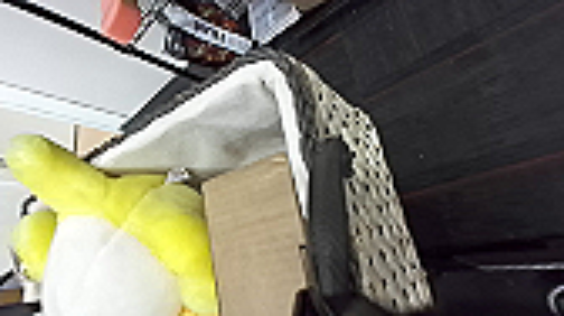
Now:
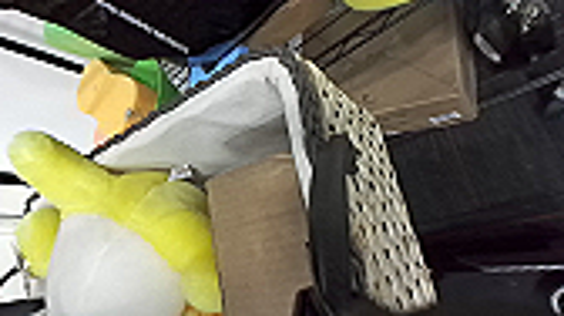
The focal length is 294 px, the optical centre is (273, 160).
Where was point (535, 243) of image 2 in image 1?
[528, 243]
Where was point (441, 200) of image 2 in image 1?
[436, 200]
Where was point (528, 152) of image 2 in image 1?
[521, 153]
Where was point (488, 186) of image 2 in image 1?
[482, 186]
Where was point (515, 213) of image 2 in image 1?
[508, 213]
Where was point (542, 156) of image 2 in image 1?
[534, 157]
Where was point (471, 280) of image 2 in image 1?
[465, 280]
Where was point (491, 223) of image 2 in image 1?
[485, 223]
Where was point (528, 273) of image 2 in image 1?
[525, 273]
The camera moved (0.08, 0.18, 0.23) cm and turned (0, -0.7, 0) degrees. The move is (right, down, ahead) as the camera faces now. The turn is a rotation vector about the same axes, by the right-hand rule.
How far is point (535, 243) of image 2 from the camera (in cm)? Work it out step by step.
Same point in image 1: (528, 243)
Lens distortion: small
With the camera's turn undone = (528, 243) rotated by (0, 0.7, 0) degrees = (534, 244)
Disparity in x = 534 - 535 = -1 px, too small to triangulate
Depth: about 63.9 cm
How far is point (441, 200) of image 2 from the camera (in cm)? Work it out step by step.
Same point in image 1: (436, 200)
Lens distortion: small
With the camera's turn undone = (436, 200) rotated by (0, 0.7, 0) degrees = (441, 200)
Disparity in x = 441 - 441 = 0 px, too small to triangulate
Depth: about 77.7 cm
